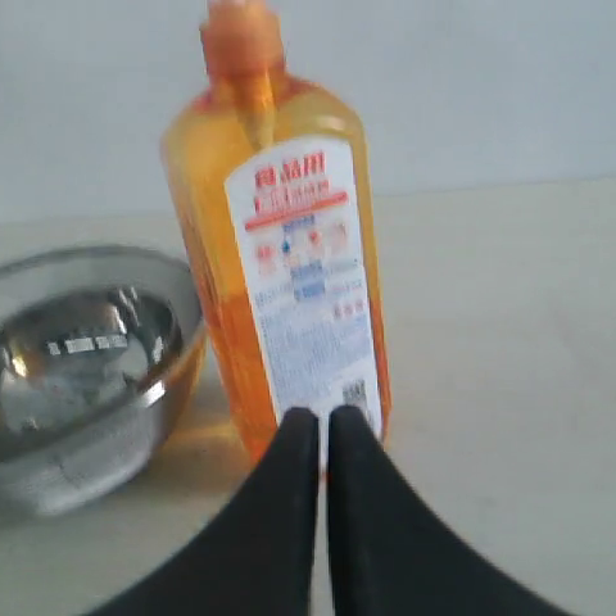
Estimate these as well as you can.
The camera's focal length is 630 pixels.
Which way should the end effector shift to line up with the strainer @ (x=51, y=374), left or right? left
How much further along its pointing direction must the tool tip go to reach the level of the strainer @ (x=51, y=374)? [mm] 270 mm
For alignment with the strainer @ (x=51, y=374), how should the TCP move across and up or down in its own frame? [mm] left by 178 mm / down by 129 mm
